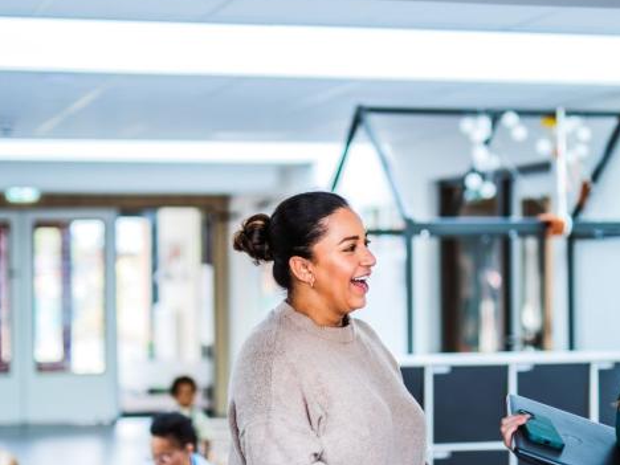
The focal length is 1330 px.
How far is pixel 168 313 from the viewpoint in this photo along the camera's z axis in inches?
656

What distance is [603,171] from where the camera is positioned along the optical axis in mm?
7418

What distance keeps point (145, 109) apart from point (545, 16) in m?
3.70

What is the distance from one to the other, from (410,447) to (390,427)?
69 mm

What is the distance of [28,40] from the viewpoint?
648cm

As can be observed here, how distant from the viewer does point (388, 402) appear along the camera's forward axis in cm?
227

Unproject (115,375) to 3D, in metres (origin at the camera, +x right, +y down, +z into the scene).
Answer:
(-2.06, 1.52, 14.22)

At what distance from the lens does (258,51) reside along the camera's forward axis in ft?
22.1

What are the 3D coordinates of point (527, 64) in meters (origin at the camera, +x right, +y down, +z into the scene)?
(1.12, -0.87, 6.85)

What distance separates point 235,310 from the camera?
1449cm

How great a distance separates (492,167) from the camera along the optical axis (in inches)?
336

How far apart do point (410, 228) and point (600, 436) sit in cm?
380

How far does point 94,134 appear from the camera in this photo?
9.77 m

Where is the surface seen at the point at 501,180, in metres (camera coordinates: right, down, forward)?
(1.28, -0.35, 8.84)

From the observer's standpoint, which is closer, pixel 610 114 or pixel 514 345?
pixel 610 114

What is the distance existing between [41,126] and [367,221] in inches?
114

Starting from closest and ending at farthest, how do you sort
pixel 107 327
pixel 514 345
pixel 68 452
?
pixel 514 345, pixel 68 452, pixel 107 327

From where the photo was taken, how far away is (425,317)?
32.2 feet

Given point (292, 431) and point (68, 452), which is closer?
point (292, 431)

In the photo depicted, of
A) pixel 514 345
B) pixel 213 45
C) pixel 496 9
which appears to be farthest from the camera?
pixel 514 345

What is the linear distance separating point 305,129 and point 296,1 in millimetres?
4790

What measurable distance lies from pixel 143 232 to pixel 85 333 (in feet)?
7.29

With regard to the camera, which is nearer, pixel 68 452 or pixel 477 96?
pixel 477 96
